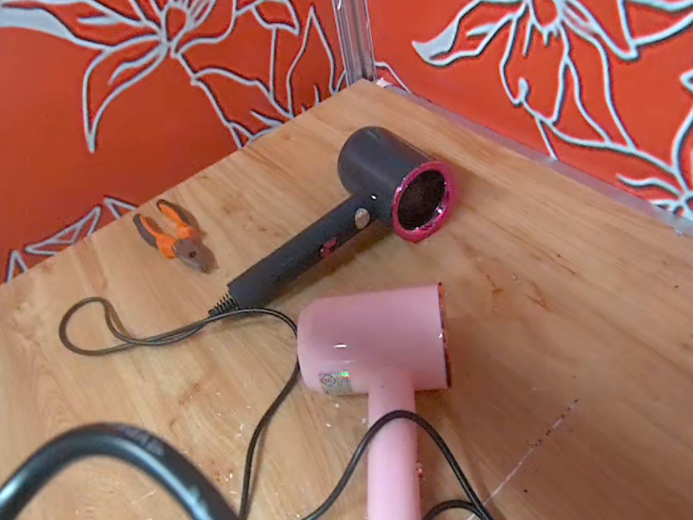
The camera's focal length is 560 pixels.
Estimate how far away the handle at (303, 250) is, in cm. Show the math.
Physical size ≈ 15.5 cm
Opposite edges: (235, 302), (365, 204)
Apparent size = √((365 - 235)² + (302 - 204)²) = 163 px
Depth = focal length · physical size / apparent size = 560 · 15.5 / 163 = 53.3 cm
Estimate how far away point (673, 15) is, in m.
0.445
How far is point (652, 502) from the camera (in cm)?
35.1
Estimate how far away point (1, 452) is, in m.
0.512
